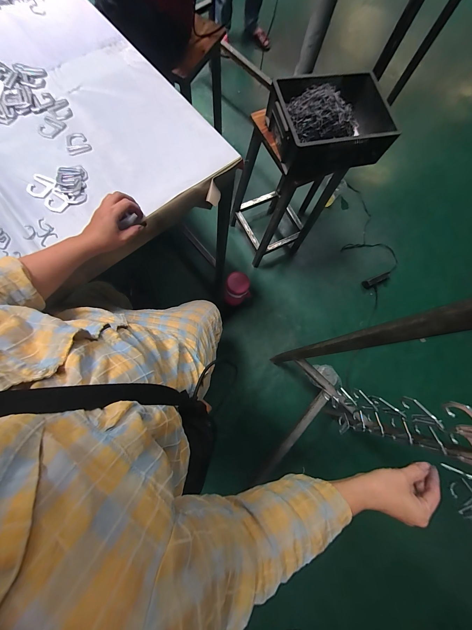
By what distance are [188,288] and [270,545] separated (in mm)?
1146

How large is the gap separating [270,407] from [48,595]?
3.758 ft

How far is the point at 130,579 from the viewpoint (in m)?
0.125

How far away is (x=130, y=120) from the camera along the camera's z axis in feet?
1.819

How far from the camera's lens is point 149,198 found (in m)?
0.514

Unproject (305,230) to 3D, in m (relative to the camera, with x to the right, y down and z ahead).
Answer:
(0.359, -0.435, 1.249)

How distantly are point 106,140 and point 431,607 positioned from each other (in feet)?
7.552

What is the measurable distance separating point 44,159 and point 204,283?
2.725 feet

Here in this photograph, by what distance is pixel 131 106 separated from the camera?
0.565 m

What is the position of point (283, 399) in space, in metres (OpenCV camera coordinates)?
(0.234, 0.417, 1.197)

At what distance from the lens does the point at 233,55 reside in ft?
4.246

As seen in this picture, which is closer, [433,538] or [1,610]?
[1,610]

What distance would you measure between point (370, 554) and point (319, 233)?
189.3 centimetres

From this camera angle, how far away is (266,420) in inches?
45.49

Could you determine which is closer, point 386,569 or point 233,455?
point 233,455

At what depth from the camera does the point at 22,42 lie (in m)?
0.612

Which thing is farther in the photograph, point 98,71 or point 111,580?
point 98,71

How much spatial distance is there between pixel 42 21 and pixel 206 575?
3.672ft

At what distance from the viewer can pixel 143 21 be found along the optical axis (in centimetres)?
70.2

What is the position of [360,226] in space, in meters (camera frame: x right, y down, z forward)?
(0.763, -0.544, 1.489)

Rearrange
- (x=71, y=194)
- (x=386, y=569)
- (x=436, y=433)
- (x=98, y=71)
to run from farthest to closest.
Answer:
(x=386, y=569), (x=98, y=71), (x=71, y=194), (x=436, y=433)

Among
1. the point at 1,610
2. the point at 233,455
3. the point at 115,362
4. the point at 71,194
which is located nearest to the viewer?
the point at 1,610

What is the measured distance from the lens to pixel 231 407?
1.172m
